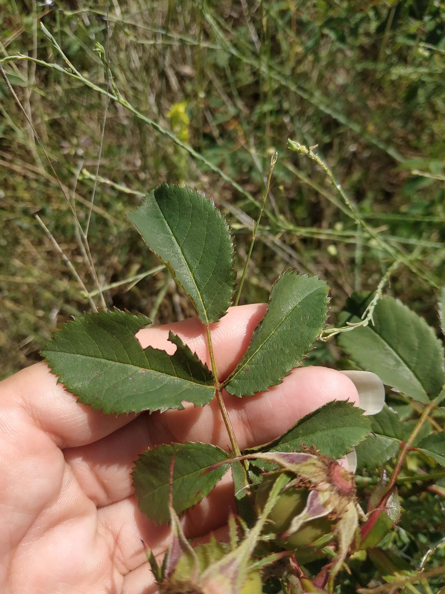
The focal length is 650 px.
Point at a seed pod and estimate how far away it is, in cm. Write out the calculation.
Location: (288, 513)
Endpoints: (260, 483), (315, 540)
Apparent size = √((315 - 260)² + (540 - 483)²) = 79 px
Real size ≈ 1.8 cm
Distance from the camera = focal length × real size / apparent size = 650 × 1.8 / 79 = 14.8 cm
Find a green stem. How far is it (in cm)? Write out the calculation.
Location: (256, 227)
Endpoints: (235, 304), (276, 152)
Apparent size = √((276 - 235)² + (304 - 152)²) = 157 px
Real size ≈ 4.7 cm
Distance from the camera = focal length × real size / apparent size = 650 × 4.7 / 157 = 19.5 cm
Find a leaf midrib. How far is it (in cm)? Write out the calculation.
Location: (129, 366)
Endpoints: (41, 351), (212, 385)
Apparent size = √((212 - 41)² + (385 - 351)²) = 174 px
Real size ≈ 4.8 cm
Distance from the camera = focal length × real size / apparent size = 650 × 4.8 / 174 = 17.9 cm
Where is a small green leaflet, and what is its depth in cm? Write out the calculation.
Location: (124, 366)
Endpoints: (45, 344), (214, 391)
Apparent size = √((214 - 45)² + (391 - 344)²) = 175 px
Real size ≈ 4.8 cm
Distance from the camera = focal length × real size / apparent size = 650 × 4.8 / 175 = 17.8 cm
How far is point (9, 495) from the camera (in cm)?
18.3
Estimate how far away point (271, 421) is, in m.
0.200
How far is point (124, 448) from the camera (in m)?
0.203
